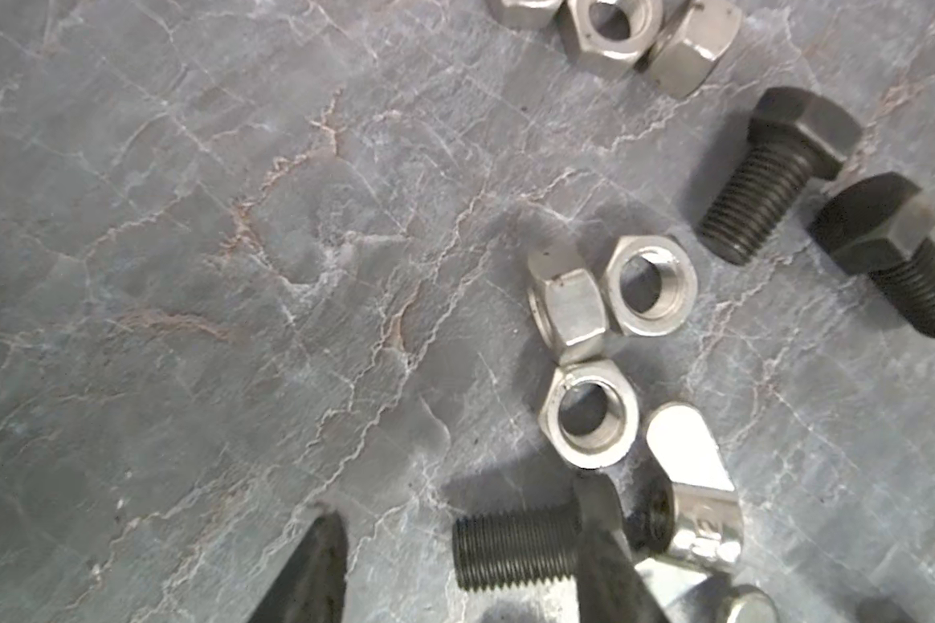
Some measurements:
> the move, not forward, that aims the claw at the black bolt @ (804, 132)?
(A) left: 3 inches, then up: 2 inches
(B) left: 3 inches, then down: 2 inches
(C) right: 3 inches, then up: 2 inches
(D) right: 3 inches, then down: 2 inches
(C)
> Guess how far the black bolt @ (804, 132) is from the lens.
(A) 5 inches
(B) 9 inches
(C) 15 inches
(A)
